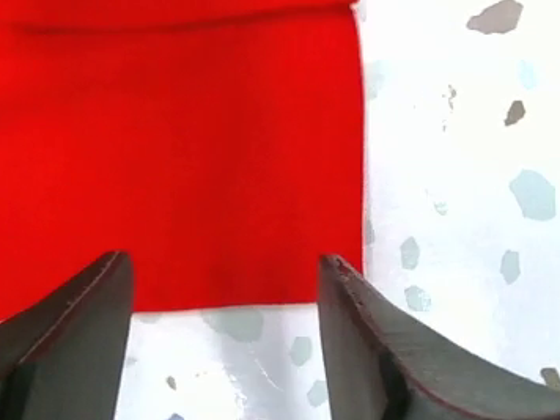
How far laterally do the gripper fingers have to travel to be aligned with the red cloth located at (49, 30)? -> left by 7.0 centimeters
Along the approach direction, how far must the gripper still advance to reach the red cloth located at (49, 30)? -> 11.3 centimeters
